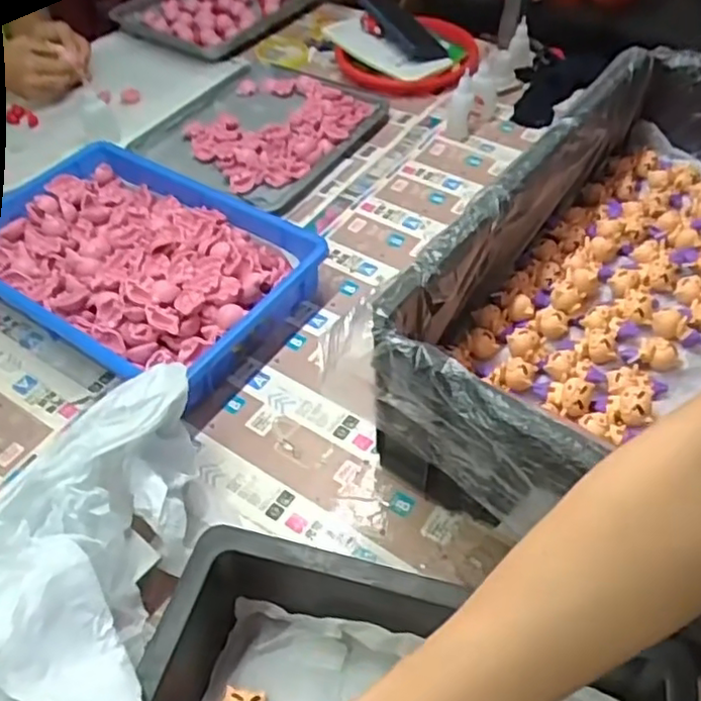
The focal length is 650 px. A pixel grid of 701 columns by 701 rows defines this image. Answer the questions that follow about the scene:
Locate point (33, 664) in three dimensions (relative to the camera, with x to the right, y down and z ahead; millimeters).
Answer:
(-169, 167, 349)

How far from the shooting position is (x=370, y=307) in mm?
463

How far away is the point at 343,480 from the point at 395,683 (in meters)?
0.27

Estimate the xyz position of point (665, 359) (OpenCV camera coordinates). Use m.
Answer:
(0.257, 0.007, 0.535)

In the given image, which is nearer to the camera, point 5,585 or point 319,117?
point 5,585

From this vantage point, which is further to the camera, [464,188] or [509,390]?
[464,188]

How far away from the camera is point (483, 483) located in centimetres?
45.5

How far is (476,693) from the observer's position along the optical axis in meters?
0.29

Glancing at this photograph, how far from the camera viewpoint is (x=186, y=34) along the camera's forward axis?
1.18 meters

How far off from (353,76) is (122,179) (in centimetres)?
41.0

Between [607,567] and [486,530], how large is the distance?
0.882 ft

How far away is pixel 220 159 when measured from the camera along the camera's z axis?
892 mm

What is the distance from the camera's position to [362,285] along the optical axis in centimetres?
73.9

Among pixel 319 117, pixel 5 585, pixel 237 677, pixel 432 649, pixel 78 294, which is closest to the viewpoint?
pixel 432 649

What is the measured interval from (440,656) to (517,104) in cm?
85.5

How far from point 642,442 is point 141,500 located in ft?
1.17

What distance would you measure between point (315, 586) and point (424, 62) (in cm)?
82.1

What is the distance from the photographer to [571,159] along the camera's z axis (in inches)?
24.22

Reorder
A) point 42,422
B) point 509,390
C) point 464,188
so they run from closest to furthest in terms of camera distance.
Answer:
point 509,390 → point 42,422 → point 464,188

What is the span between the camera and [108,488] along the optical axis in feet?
1.57

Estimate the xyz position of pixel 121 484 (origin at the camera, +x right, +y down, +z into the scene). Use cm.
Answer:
(-17.3, 10.1, 49.4)

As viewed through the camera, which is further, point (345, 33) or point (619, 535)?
point (345, 33)

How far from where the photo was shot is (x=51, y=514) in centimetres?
46.0
